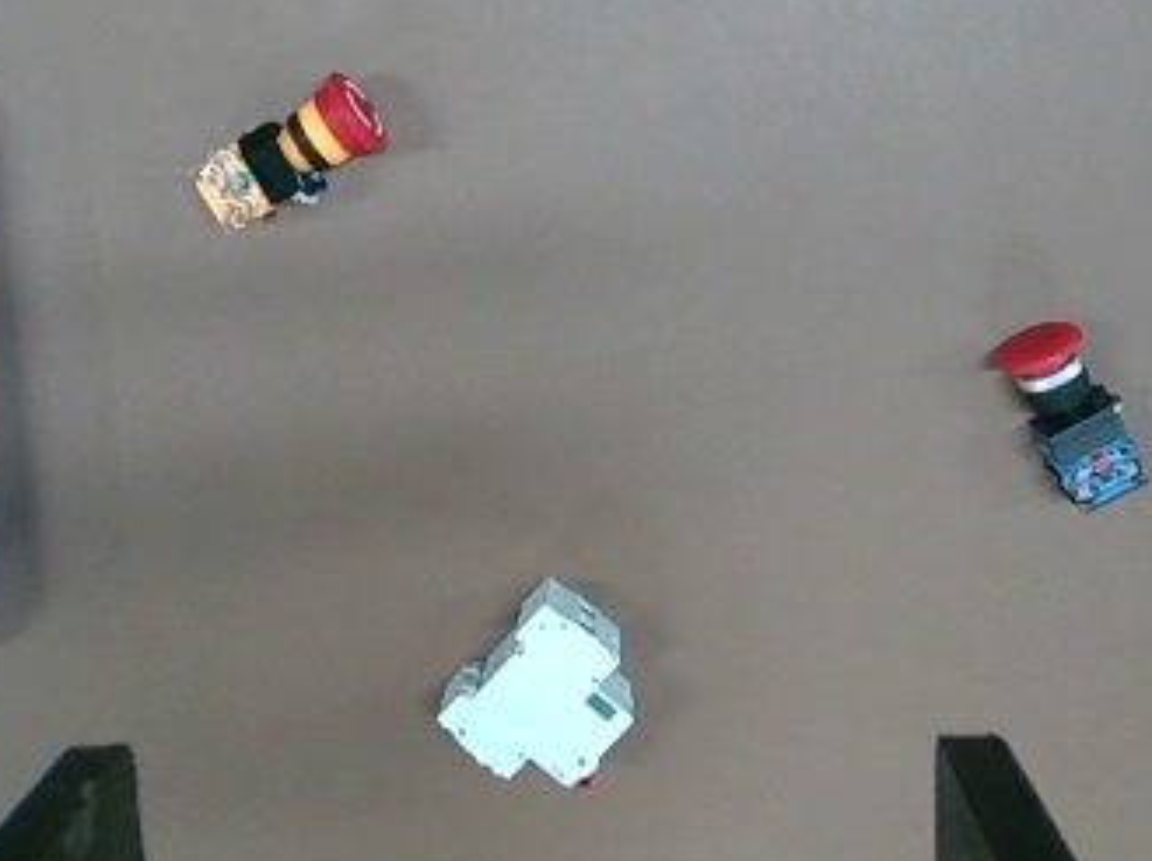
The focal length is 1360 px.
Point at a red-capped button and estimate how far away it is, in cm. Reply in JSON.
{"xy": [1034, 351], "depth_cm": 58.4}
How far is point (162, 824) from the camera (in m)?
0.637
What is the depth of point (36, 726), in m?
0.631
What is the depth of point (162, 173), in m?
0.596
